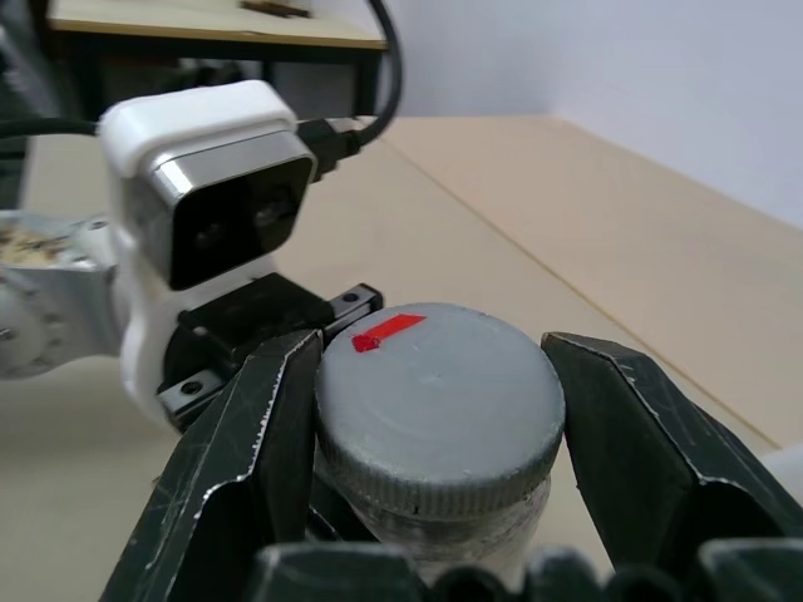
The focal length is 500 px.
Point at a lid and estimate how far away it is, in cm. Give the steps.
Pixel: (438, 404)
Opposite edges: (319, 411), (563, 411)
Span in pixels = 563 - 319 = 244 px
Actual span ≈ 4.3 cm
Depth = focal length * actual span / span in pixels = 500 * 4.3 / 244 = 8.8 cm
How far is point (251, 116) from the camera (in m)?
0.120
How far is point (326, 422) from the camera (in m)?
0.085
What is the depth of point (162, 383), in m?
0.149
